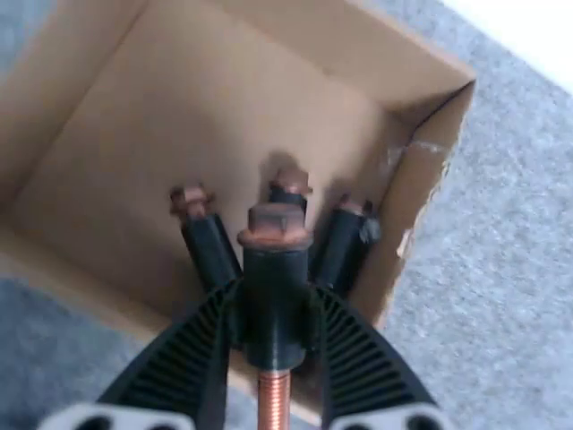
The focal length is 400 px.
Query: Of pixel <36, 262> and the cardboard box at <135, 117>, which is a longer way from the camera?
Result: That's the cardboard box at <135, 117>.
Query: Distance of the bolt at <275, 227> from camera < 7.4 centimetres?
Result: no
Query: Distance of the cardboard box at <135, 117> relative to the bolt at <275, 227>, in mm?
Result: About 120 millimetres.
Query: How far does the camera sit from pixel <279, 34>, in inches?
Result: The depth is 7.9 inches.
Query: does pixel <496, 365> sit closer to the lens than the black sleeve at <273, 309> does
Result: no
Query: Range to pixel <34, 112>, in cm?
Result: Its depth is about 15.3 centimetres.
